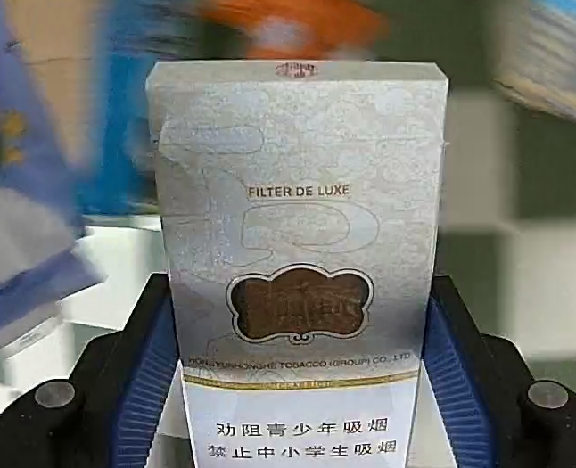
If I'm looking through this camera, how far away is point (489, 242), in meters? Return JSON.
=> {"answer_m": 0.222}
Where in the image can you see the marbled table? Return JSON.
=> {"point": null}
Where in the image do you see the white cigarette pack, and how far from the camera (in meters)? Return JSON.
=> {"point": [300, 219], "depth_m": 0.102}
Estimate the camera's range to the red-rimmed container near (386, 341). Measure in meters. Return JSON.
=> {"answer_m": null}
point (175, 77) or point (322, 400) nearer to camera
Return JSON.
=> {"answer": "point (175, 77)"}
